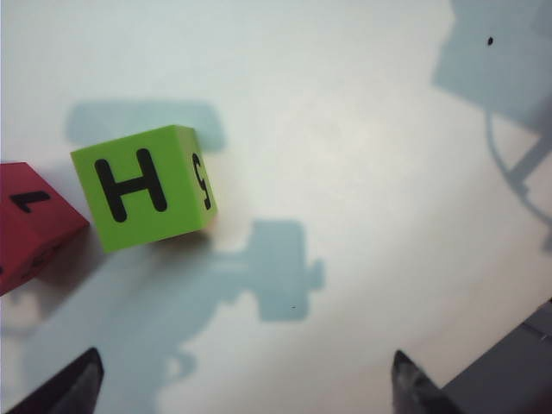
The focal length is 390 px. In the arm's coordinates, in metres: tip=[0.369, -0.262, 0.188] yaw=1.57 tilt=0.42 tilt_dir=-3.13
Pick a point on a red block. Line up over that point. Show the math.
Red block: pixel (39, 222)
Where the gripper would land: (269, 247)
Error right in the image ≈ -0.115 m
Error up in the image ≈ 0.019 m
Image right, in the arm's axes = (cos(yaw), sin(yaw)) = (cos(1.57), sin(1.57)) = (0.001, 1.000)
Image up, in the arm's axes = (-sin(yaw), cos(yaw)) = (-1.000, 0.001)
Move = error right × image right + error up × image up = -0.115 × (0.001, 1.000) + 0.019 × (-1.000, 0.001) = (-0.019, -0.115) m
Goal = tip + move = (0.369, -0.262) + (-0.019, -0.115) = (0.350, -0.377) m
Length of the move = √((-0.019)² + (-0.115)²) = 0.117 m
Lined up before the move (within 0.02 m)? 0.117 ≥ 0.02, so no
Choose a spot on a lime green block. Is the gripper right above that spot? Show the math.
Lime green block: pixel (144, 181)
Where the gripper would land: (269, 247)
Error right in the image ≈ -0.058 m
Error up in the image ≈ 0.041 m
Image right, in the arm's axes = (cos(yaw), sin(yaw)) = (cos(1.57), sin(1.57)) = (0.001, 1.000)
Image up, in the arm's axes = (-sin(yaw), cos(yaw)) = (-1.000, 0.001)
Move = error right × image right + error up × image up = -0.058 × (0.001, 1.000) + 0.041 × (-1.000, 0.001) = (-0.041, -0.058) m
Goal = tip + move = (0.369, -0.262) + (-0.041, -0.058) = (0.328, -0.320) m
Length of the move = √((-0.041)² + (-0.058)²) = 0.071 m
Lined up (within 0.02 m)? 0.071 ≥ 0.02, so no
